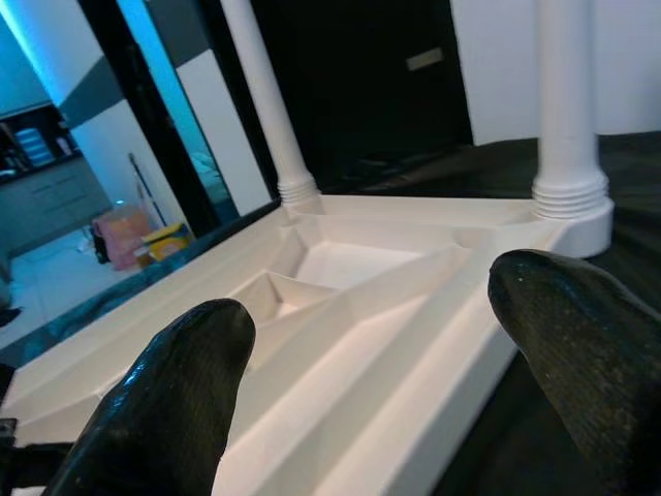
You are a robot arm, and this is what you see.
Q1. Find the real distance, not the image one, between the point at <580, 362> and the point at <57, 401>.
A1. Around 42.9 cm, point to point.

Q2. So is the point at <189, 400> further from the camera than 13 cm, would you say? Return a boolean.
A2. false

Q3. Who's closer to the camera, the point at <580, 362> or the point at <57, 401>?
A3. The point at <580, 362> is closer.

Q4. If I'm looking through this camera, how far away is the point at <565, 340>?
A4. About 7.2 cm.

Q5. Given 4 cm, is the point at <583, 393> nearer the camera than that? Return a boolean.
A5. false

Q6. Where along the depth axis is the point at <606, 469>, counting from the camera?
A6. Close to 6.5 cm.

